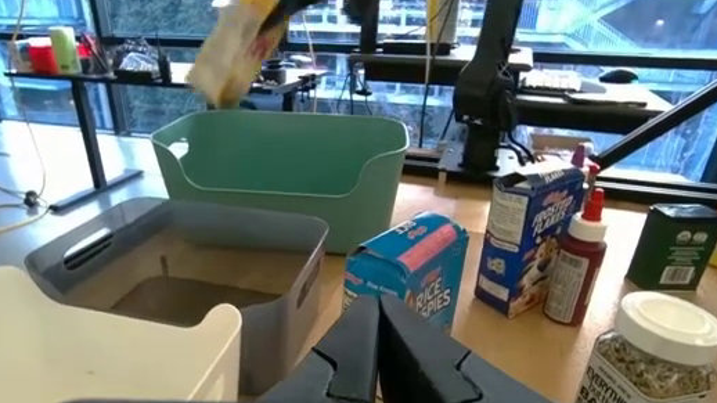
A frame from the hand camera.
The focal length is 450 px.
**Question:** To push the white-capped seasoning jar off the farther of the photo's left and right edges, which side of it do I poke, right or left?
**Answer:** right

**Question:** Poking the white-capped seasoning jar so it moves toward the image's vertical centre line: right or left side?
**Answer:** right

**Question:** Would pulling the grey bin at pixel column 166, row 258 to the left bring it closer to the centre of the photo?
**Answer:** no

